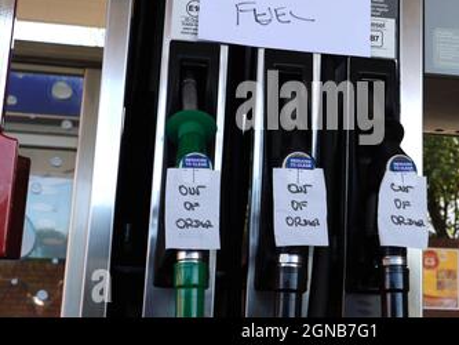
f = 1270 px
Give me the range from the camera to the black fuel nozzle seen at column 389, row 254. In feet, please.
~7.1 feet.
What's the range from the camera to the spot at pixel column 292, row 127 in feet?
~7.4 feet.
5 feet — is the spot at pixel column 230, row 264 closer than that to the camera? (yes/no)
No.
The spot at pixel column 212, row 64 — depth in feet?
~7.5 feet.
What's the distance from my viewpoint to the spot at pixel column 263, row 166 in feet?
~7.3 feet.
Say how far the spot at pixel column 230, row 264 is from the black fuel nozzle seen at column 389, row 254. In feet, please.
~1.0 feet.
